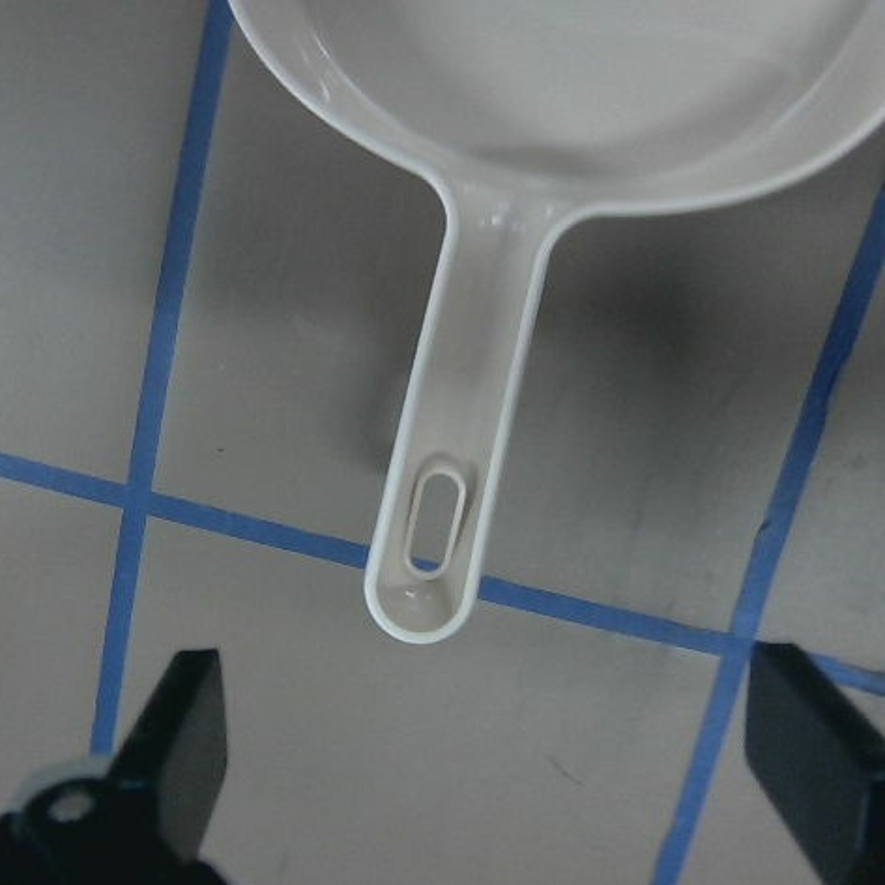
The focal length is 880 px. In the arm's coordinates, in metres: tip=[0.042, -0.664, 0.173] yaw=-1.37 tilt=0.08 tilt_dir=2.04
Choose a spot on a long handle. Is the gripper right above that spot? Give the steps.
Long handle: at (457, 412)
Where the gripper would land: (494, 508)
Gap right in the image ≈ -0.010 m
Gap up in the image ≈ 0.025 m
Image right, in the arm's axes = (cos(yaw), sin(yaw)) = (cos(-1.37), sin(-1.37)) = (0.199, -0.980)
Image up, in the arm's axes = (-sin(yaw), cos(yaw)) = (0.980, 0.199)
Move = gap right × image right + gap up × image up = -0.010 × (0.199, -0.980) + 0.025 × (0.980, 0.199) = (0.023, 0.015) m
Target = tip + move = (0.042, -0.664) + (0.023, 0.015) = (0.065, -0.649) m
Distance to move = √(0.023² + 0.015²) = 0.027 m
Lined up (within 0.02 m)? 0.027 ≥ 0.02, so no
